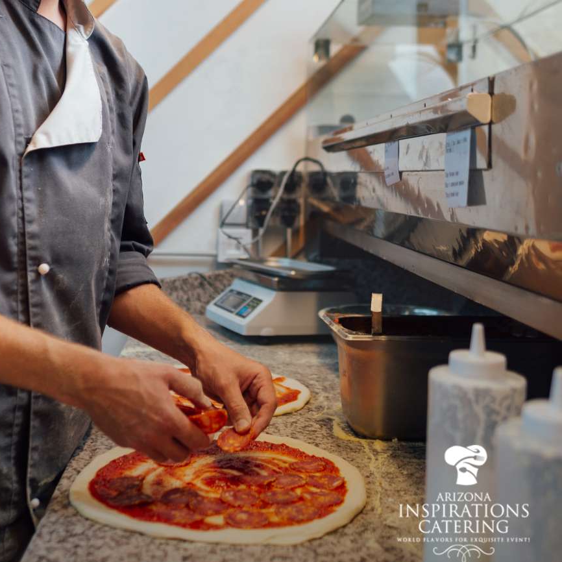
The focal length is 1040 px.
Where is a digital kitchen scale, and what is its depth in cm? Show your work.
Pixel: (280, 296)
Endpoints: (205, 309), (352, 285)
Span in the image = sqrt((352 - 205)**2 + (309 - 285)**2) = 149 px
Actual span ~ 27.3 cm
Distance from the camera = focal length * actual span / span in the image = 1040 * 27.3 / 149 = 190.6 cm
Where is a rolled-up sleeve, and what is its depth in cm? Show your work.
Pixel: (134, 207)
Endpoints: (132, 287), (139, 67)
Span in the image = sqrt((139 - 132)**2 + (287 - 67)**2) = 220 px
Actual span ~ 30.1 cm
Distance from the camera = focal length * actual span / span in the image = 1040 * 30.1 / 220 = 142.3 cm
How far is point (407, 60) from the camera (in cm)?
227.2
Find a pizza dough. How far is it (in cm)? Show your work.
Pixel: (233, 515)
Endpoints: (74, 506), (364, 503)
Span in the image = sqrt((364 - 74)**2 + (506 - 503)**2) = 290 px
Actual span ~ 30.1 cm
Distance from the camera = focal length * actual span / span in the image = 1040 * 30.1 / 290 = 107.9 cm
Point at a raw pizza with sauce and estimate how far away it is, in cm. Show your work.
Pixel: (224, 494)
Endpoints: (70, 494), (364, 491)
Span in the image = sqrt((364 - 70)**2 + (494 - 491)**2) = 294 px
Actual span ~ 32.4 cm
Distance from the camera = focal length * actual span / span in the image = 1040 * 32.4 / 294 = 114.6 cm
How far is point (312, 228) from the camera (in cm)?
227.2
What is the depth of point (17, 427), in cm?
116.7
